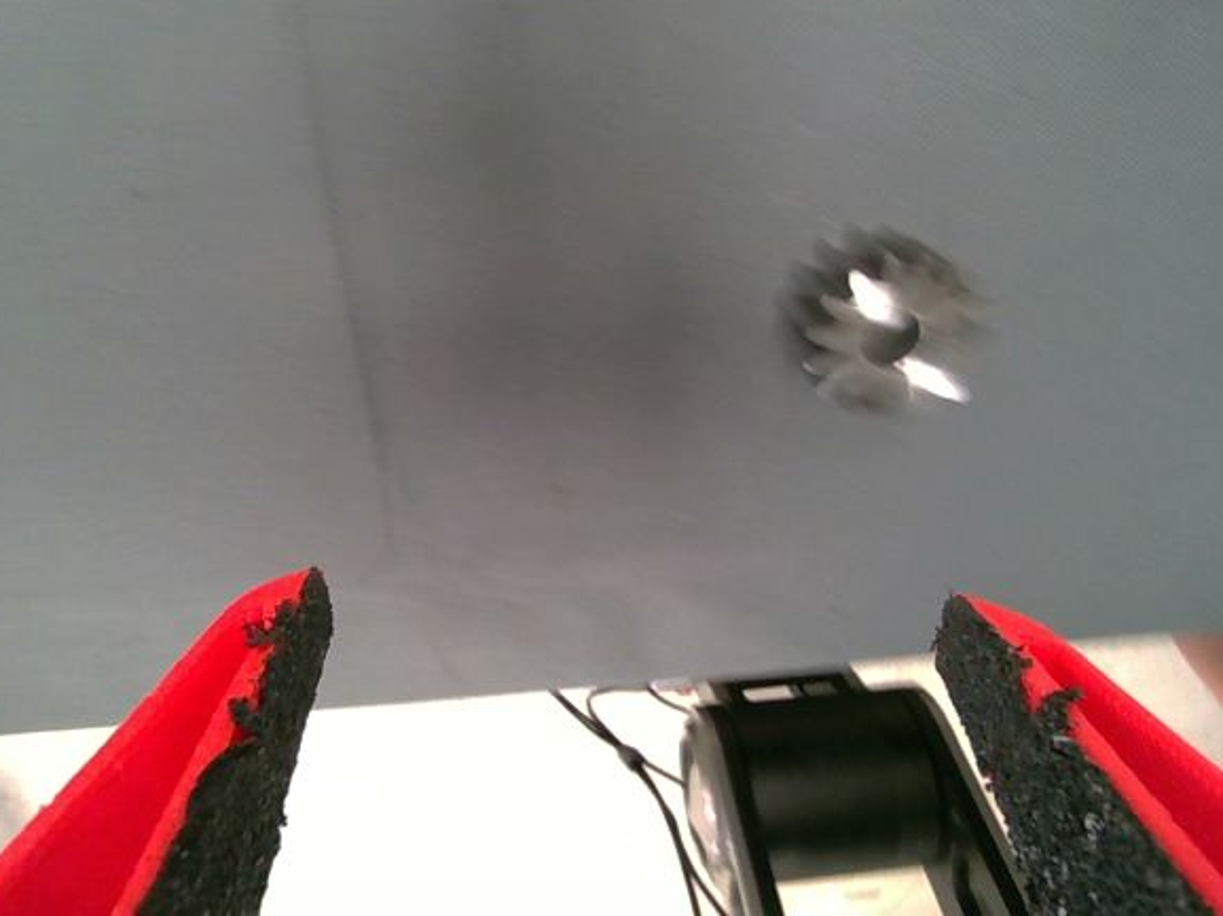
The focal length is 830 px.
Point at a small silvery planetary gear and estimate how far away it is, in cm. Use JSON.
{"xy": [887, 307], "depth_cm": 21.2}
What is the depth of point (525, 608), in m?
0.255
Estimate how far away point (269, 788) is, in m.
0.075
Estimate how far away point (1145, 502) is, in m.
0.254
